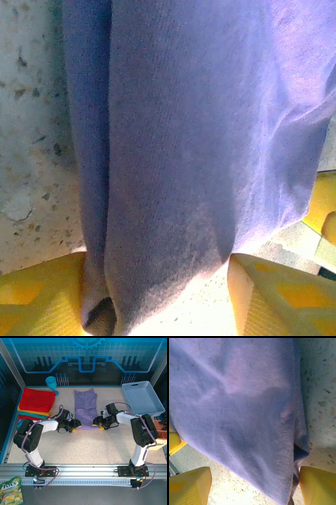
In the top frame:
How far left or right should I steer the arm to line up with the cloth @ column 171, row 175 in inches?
It comes to 0.1in to the right.
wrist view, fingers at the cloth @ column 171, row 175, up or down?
Up, in its own frame.
